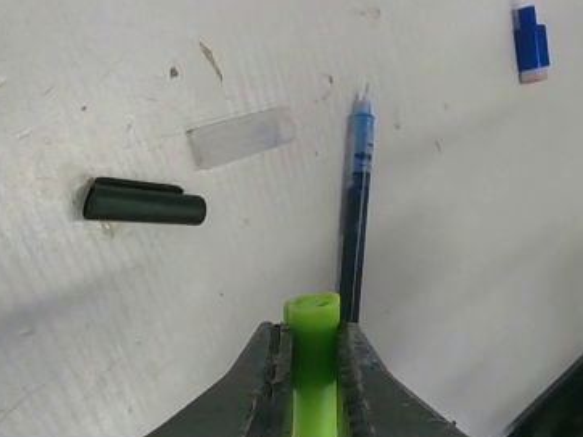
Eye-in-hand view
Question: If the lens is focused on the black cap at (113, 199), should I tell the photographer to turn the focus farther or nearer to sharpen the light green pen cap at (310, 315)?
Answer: Nearer.

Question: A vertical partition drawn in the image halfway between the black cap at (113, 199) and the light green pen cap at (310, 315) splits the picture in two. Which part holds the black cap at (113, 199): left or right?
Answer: Left.

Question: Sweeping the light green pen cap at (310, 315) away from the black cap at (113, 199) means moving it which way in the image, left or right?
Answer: Right.

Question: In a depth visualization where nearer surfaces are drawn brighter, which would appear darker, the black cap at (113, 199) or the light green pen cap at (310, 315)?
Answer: The black cap.

